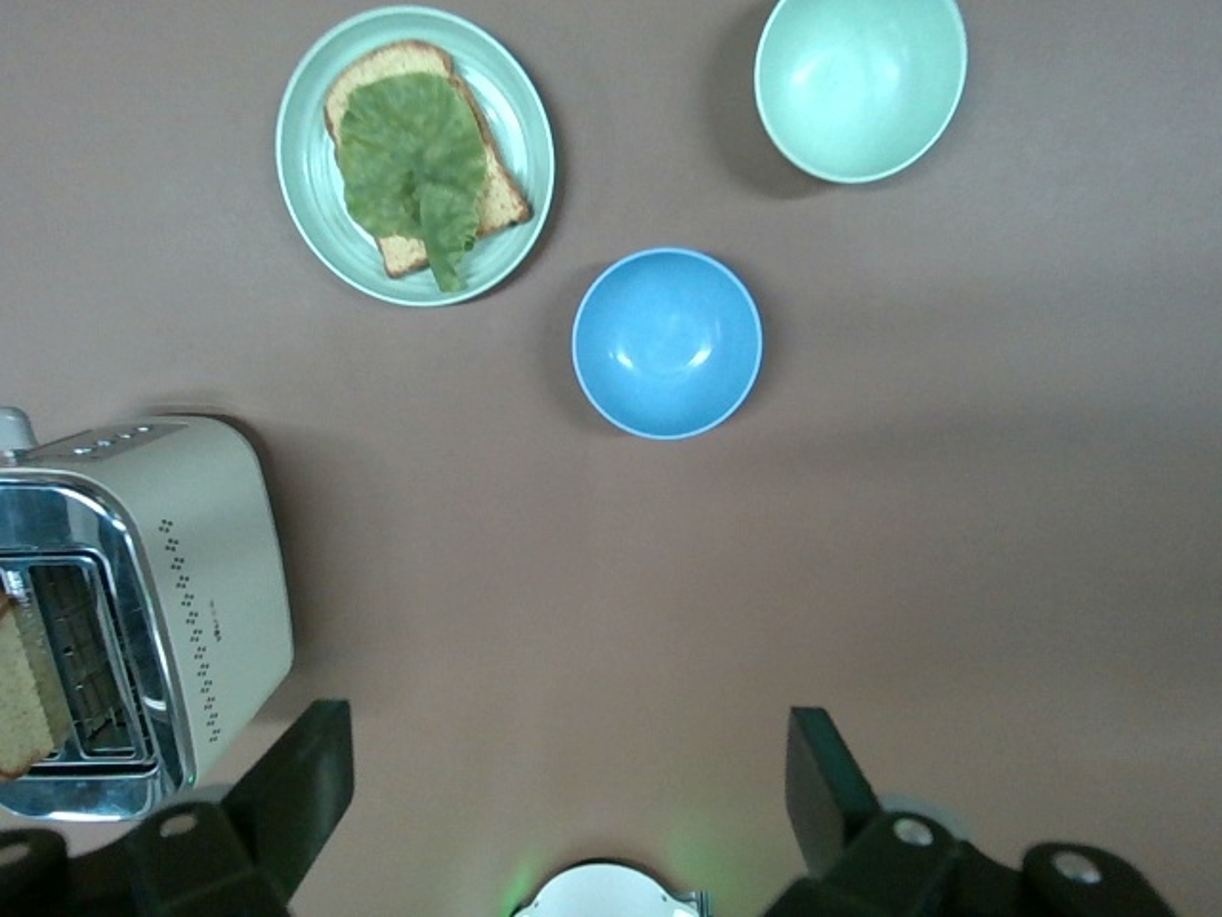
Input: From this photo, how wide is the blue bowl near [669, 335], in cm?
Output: ~13 cm
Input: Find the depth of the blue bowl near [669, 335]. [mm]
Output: ~562 mm
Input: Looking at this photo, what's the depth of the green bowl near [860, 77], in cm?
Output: ~51 cm
